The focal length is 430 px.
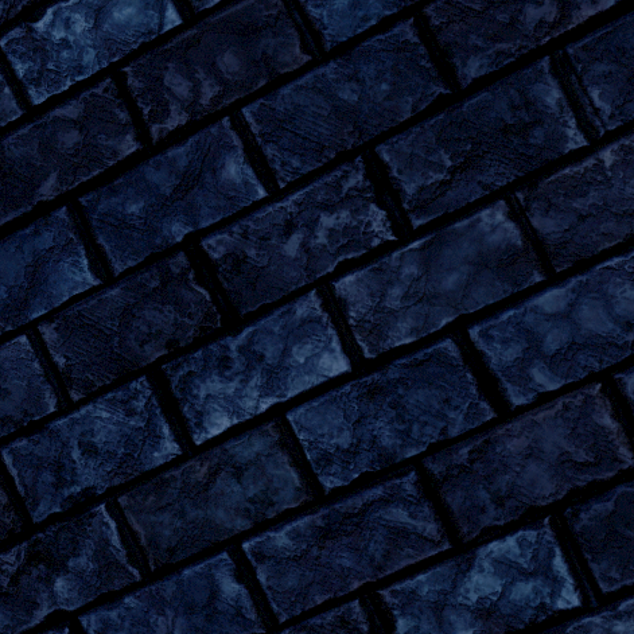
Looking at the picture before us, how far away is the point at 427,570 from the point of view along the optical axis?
81 centimetres

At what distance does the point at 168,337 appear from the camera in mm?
827

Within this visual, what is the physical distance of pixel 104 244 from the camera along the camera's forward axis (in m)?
0.83

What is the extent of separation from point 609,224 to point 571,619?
0.72 metres

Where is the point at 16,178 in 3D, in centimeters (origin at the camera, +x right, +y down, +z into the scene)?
(-61, -28, 84)

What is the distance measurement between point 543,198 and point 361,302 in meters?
0.37

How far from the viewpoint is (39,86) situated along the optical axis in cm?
84

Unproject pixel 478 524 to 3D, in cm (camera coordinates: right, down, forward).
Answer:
(30, 38, 81)

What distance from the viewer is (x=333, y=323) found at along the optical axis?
82 centimetres

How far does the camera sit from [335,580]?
2.67 ft

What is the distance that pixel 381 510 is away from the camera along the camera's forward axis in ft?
2.67

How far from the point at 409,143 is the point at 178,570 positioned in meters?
0.93

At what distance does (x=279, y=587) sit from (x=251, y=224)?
0.70 m

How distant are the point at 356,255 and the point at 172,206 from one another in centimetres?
37

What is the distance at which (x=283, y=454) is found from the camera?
818 millimetres

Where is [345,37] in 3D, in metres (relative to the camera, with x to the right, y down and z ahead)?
(0.05, -0.52, 0.83)

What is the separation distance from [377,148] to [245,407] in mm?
550

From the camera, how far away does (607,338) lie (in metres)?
0.81
